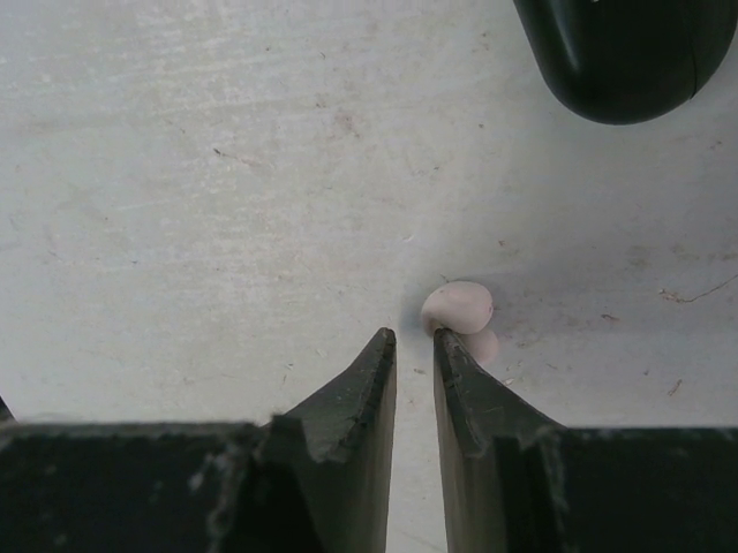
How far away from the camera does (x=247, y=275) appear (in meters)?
0.16

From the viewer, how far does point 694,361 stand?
148mm

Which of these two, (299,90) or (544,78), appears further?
(299,90)

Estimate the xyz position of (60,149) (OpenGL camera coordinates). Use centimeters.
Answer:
(-8.6, 3.6, -14.6)

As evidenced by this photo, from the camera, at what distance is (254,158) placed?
0.14 meters

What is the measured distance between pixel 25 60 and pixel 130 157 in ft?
0.11

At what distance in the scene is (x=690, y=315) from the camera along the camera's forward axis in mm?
141

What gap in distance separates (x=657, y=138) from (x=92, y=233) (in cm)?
16.3

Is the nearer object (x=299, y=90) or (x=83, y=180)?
(x=299, y=90)

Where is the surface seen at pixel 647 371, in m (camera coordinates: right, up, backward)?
(0.090, -0.031, -0.153)

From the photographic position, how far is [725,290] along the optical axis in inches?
5.34

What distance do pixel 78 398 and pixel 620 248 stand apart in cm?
19.6

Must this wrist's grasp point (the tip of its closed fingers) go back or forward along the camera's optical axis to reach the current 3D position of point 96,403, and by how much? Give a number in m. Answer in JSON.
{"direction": "forward", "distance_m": 0.045}

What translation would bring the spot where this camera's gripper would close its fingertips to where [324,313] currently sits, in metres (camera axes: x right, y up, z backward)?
(-0.027, 0.006, -0.011)

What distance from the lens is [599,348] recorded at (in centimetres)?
15.1

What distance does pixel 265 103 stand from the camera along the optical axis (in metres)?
0.13

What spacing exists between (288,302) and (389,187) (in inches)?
1.98

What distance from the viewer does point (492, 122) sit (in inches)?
4.88

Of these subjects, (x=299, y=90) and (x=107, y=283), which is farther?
(x=107, y=283)

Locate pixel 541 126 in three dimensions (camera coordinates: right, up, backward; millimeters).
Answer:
(44, 38, -123)

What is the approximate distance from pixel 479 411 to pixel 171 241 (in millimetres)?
111

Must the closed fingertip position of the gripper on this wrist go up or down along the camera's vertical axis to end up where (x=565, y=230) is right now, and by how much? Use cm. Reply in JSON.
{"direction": "up", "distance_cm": 3.1}

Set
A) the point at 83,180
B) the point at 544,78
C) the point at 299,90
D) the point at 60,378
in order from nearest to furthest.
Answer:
the point at 544,78, the point at 299,90, the point at 83,180, the point at 60,378

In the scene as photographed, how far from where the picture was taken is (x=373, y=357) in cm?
11.5

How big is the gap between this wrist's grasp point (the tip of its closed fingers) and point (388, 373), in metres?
0.04

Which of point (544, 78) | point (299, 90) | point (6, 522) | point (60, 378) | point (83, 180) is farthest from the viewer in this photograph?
point (60, 378)

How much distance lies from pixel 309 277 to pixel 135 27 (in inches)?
3.07
